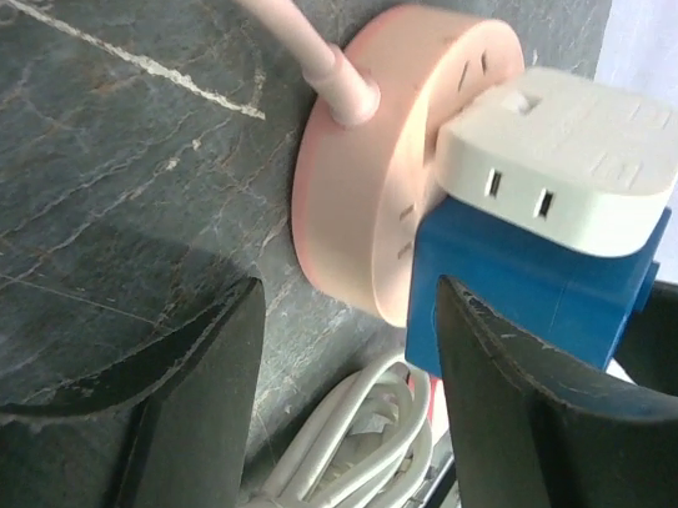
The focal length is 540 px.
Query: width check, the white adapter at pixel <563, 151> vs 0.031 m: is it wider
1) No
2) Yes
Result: 2) Yes
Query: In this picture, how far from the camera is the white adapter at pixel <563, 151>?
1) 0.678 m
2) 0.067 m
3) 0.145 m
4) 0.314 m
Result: 3) 0.145 m
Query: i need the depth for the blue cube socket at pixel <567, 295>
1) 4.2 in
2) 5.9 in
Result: 2) 5.9 in
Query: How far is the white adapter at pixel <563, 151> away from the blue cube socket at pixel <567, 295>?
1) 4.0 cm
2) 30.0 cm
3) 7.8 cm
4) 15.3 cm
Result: 1) 4.0 cm
